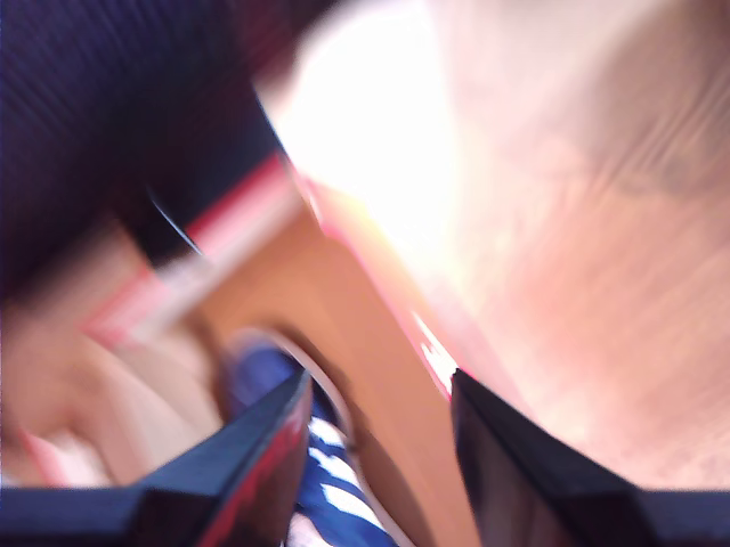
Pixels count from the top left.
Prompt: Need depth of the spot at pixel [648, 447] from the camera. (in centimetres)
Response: About 35.5 centimetres.

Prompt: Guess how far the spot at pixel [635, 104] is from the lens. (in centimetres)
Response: About 35.5 centimetres.

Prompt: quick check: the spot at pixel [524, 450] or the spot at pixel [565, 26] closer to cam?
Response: The spot at pixel [524, 450].

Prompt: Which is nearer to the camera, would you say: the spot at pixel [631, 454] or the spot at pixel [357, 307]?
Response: The spot at pixel [631, 454].

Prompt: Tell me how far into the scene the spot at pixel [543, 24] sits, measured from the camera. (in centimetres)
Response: About 37.7 centimetres.

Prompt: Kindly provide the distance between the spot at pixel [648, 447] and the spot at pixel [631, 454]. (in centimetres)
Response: About 1.2 centimetres.

